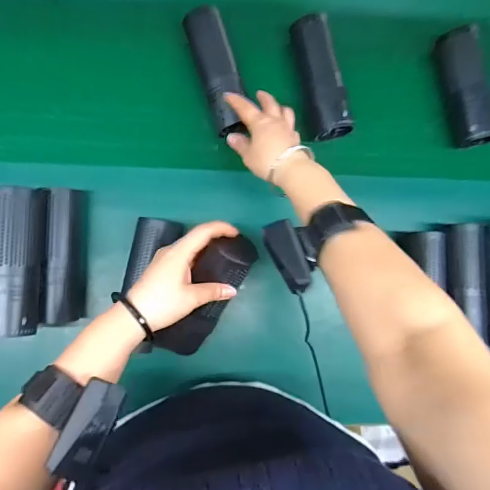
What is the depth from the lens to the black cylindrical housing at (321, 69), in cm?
56.5
